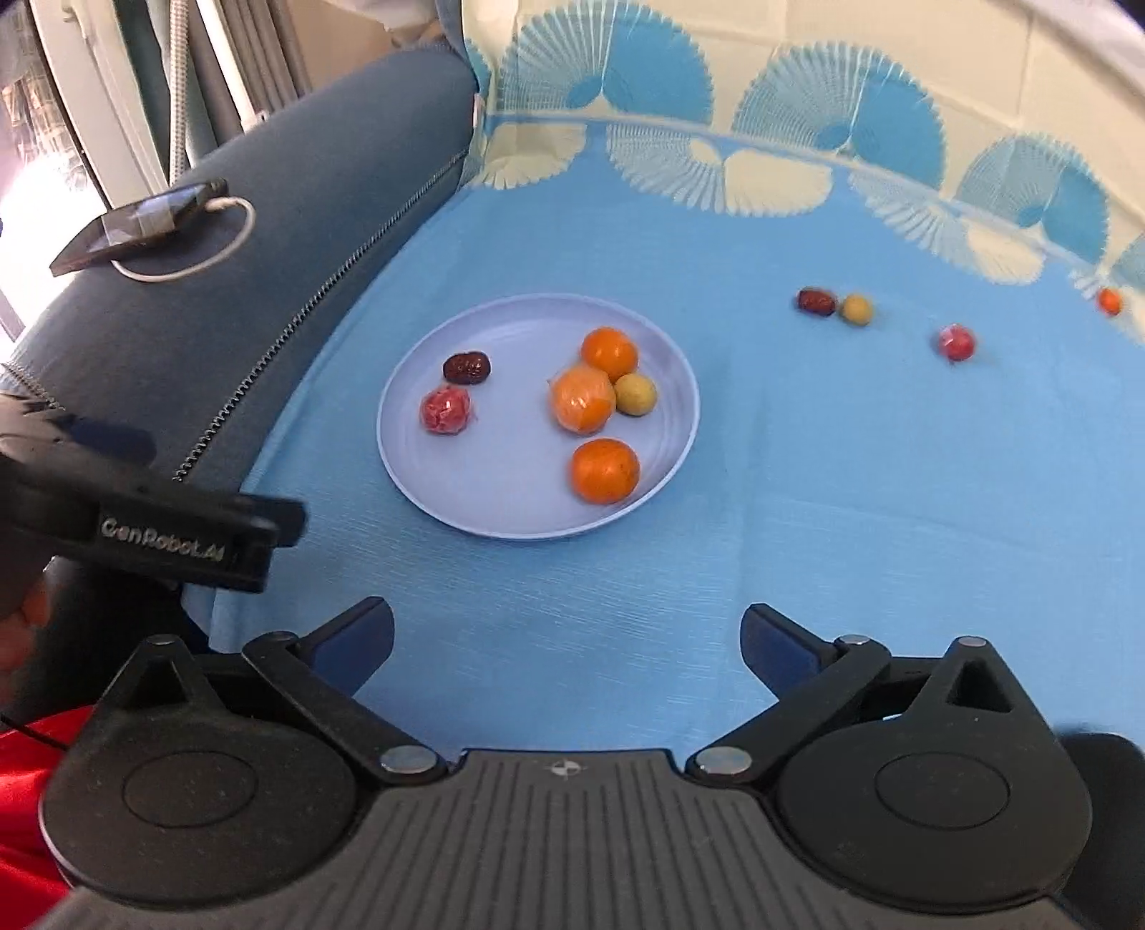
1. If you need the shorter item, which of the plate located at x=494, y=479 or the red ball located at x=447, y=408 should you not choose?
the plate
2. Which would take less wrapping paper to cover completely, the red ball or the plate located at x=494, y=479?
the red ball
3. If the grey cloth located at x=152, y=356 gets towed away from the middle of the image, which side goes last, right or left?
right
4. In a vertically flipped version of this photo, is the grey cloth located at x=152, y=356 on the right or left?
left
